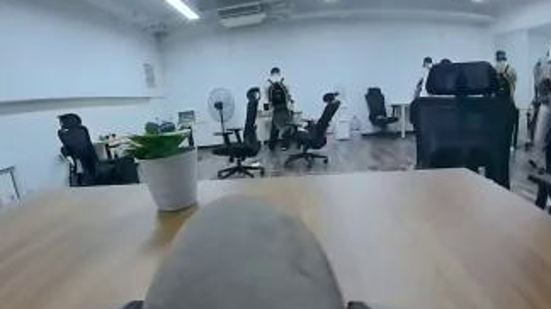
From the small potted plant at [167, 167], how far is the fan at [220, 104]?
approx. 17.2 feet
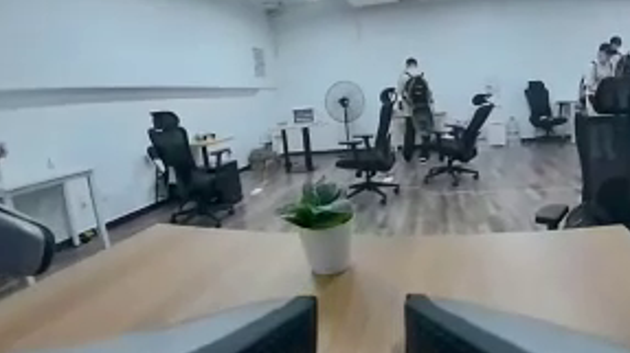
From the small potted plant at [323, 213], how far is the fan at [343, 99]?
approx. 17.1 feet
